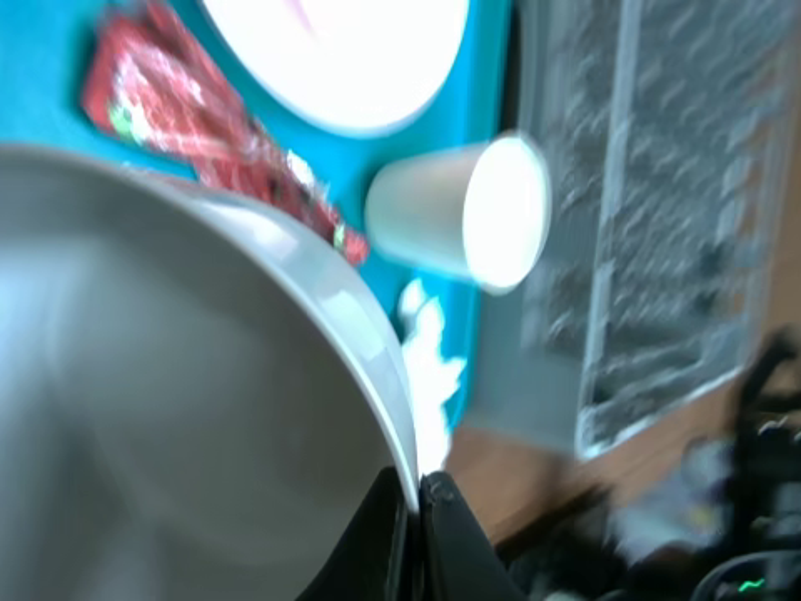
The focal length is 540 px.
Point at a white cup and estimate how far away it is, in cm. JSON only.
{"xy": [456, 201], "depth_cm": 26.1}
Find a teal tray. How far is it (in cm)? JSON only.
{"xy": [7, 49], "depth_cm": 19.0}
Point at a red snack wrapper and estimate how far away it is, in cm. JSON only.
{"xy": [164, 102], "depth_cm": 21.6}
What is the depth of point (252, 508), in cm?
14.5
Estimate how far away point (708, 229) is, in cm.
67.4
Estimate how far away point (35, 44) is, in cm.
19.5
